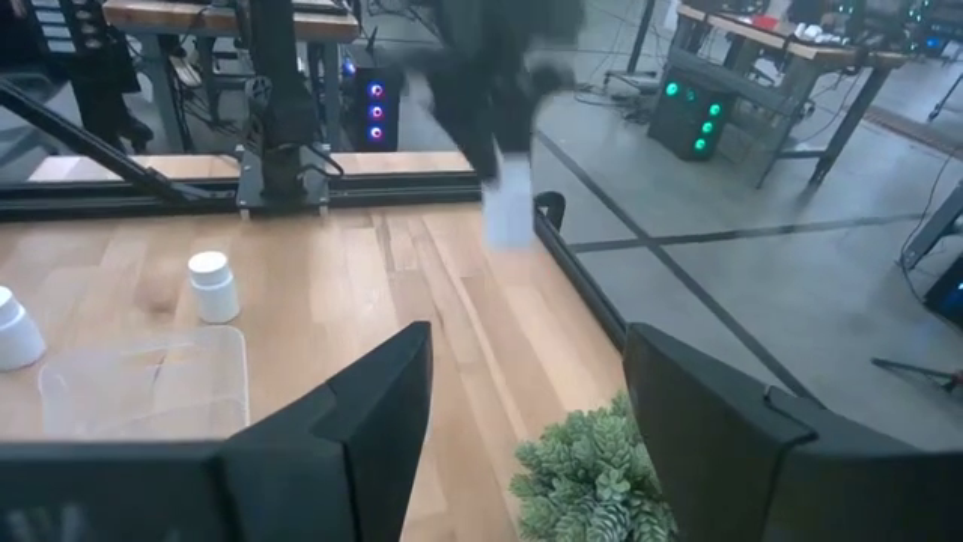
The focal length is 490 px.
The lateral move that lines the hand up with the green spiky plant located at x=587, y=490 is 5.8 centimetres right.
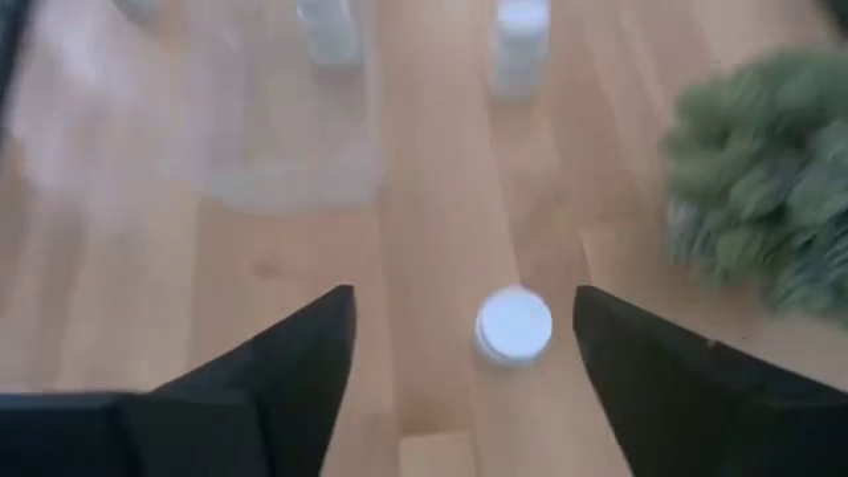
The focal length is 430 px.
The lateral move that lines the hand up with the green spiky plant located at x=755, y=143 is 14.6 centimetres right.
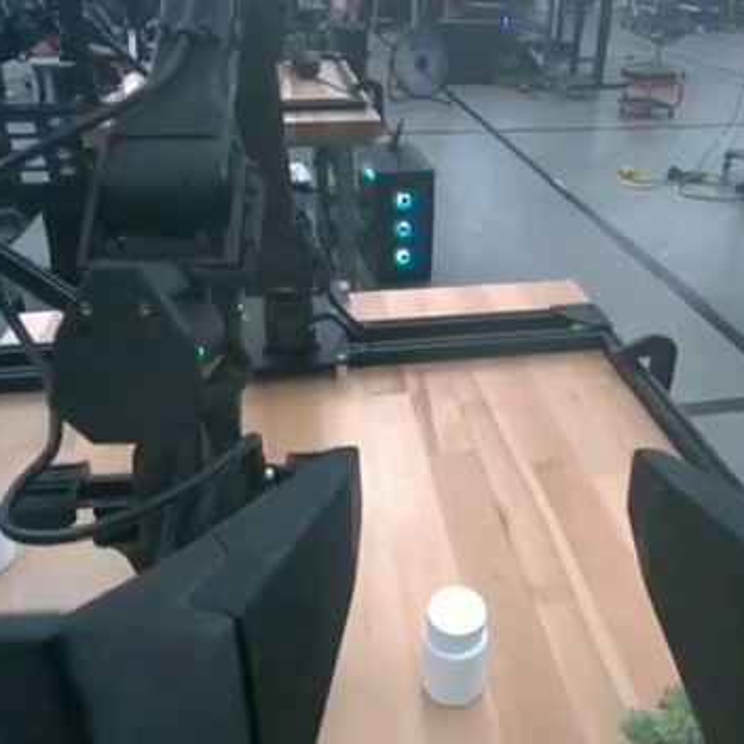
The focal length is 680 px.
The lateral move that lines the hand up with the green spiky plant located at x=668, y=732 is 10.3 centimetres right.
